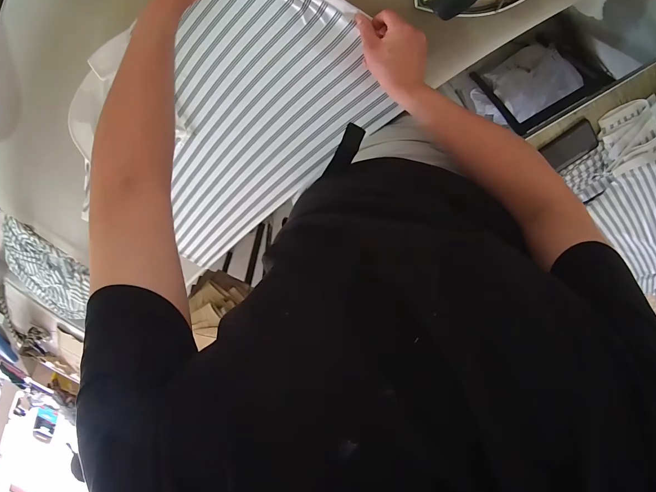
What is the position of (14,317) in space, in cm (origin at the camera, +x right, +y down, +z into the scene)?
(-175.7, 36.4, 128.6)

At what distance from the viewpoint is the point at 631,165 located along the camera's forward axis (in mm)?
482

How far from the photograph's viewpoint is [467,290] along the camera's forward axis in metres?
0.422

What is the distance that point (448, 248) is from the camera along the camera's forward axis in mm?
407

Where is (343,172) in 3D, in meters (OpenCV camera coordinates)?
(0.018, -0.087, 0.399)

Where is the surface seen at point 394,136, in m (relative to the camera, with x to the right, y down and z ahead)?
(0.103, -0.170, 0.507)

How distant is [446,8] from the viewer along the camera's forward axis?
0.308m

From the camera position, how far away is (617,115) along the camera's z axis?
0.481 m

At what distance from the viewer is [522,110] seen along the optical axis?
0.945 m

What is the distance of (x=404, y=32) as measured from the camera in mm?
371

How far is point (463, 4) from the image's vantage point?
300 millimetres

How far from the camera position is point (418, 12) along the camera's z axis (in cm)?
37.9
